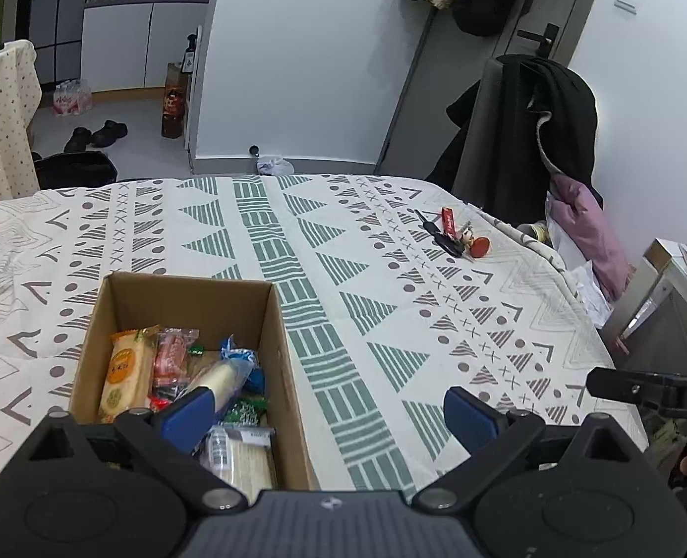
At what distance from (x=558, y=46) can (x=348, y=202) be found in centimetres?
98.0

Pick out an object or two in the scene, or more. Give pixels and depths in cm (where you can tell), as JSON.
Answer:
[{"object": "brown cardboard box", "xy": [280, 348], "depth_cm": 27.3}, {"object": "red packet", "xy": [171, 358], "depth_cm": 28.2}, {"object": "clear pack", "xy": [236, 452]}, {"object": "blue-ended wrapper", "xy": [247, 355]}, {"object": "orange cracker pack", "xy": [127, 373], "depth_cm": 23.8}]

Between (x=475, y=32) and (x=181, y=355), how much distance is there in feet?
4.828

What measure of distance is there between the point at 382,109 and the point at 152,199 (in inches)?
56.59

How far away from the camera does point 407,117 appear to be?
165.8 centimetres

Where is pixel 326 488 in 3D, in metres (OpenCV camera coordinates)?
(-0.014, 0.182, 0.286)

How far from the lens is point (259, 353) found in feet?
1.168

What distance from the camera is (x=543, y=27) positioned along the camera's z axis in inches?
35.99

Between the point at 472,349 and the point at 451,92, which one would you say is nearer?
the point at 472,349

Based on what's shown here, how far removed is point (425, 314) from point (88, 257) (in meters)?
0.477

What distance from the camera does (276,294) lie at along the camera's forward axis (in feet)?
1.026

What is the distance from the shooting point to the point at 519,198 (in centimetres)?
83.7

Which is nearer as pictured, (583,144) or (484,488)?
(484,488)

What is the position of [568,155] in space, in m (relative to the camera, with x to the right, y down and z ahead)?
(0.580, -0.326, 0.785)

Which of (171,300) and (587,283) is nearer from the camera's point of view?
(171,300)

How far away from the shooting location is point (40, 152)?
1367mm

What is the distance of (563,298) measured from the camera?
1.879 feet

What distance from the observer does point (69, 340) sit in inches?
12.41
